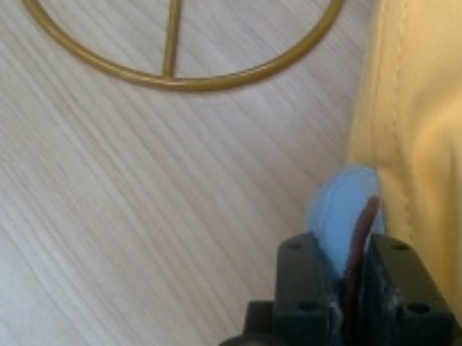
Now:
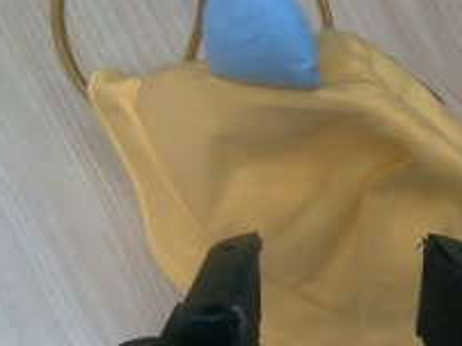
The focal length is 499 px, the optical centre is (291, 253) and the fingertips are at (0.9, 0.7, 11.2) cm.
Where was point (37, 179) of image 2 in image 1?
[17, 151]
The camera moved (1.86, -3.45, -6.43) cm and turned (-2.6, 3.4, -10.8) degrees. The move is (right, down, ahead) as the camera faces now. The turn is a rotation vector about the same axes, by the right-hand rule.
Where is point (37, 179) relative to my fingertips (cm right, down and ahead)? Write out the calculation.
In image 1: (17, 151)
Lens distortion: small
Corrected for the turn = (17, 151) rotated by (2.6, -3.4, 10.8) degrees = (1, 68)
Disparity in y = 68 - 179 = -111 px
Pixels from centre = 68 - 253 = -185 px
Depth = (focal length * move down - pixels from centre * move ahead) / disparity = (499 * (-3.45) - (-185) * (-6.43)) / (-111) = (-1721.55 - 1189.55) / (-111) = -2911.1 / (-111) = 26.2 cm
Right of the camera = (x - centre x) * depth / focal length = (37 - 291) * 26.2 / 499 = -13.3 cm
Down from the camera = (y - centre y) * depth / focal length = (179 - 253) * 26.2 / 499 = -3.9 cm
From the fingertips = (right, down, depth) - fingertips = (-13.3, -3.9, 26.2) - (0.9, 0.7, 11.2) = (-14.2, -4.6, 15.0) cm
Between the fingers? no
